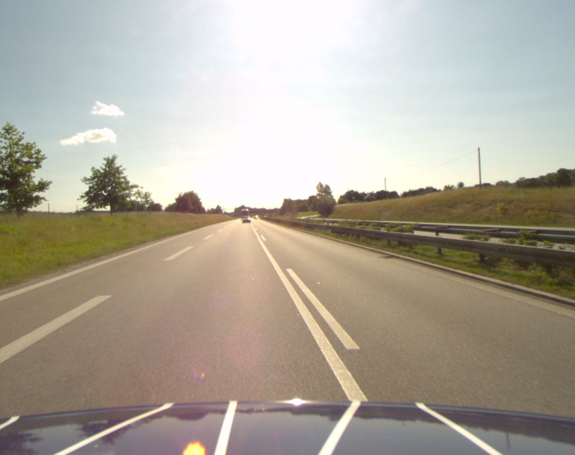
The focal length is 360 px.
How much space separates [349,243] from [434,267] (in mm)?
8196

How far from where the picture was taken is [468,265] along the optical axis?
10489 mm

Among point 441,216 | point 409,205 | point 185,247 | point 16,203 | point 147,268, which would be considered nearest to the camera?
point 147,268

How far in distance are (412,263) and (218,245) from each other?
10690 millimetres

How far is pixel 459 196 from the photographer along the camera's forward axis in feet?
171

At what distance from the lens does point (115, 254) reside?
53.6ft

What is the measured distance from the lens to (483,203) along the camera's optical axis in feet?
147

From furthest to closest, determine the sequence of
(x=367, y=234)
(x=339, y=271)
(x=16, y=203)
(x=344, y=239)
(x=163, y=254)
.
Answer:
(x=16, y=203), (x=344, y=239), (x=367, y=234), (x=163, y=254), (x=339, y=271)

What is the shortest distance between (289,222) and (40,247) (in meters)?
37.5

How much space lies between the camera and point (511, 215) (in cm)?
3736

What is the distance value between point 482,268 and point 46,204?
30045 mm

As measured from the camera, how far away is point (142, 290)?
798cm

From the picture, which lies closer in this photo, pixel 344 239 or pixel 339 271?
pixel 339 271

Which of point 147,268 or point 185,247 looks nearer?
point 147,268

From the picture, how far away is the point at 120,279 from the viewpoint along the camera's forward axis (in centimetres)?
936

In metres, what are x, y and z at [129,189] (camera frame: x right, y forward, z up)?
(-21.12, 45.63, 5.13)

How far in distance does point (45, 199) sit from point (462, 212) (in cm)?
4328

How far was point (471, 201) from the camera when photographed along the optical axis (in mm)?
48271

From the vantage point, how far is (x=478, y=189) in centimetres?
5079

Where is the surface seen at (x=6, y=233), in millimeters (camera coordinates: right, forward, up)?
(-13932, 16119, -287)

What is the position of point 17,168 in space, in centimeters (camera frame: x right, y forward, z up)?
(-1906, 2304, 414)

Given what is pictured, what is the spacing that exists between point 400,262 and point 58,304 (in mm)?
9792
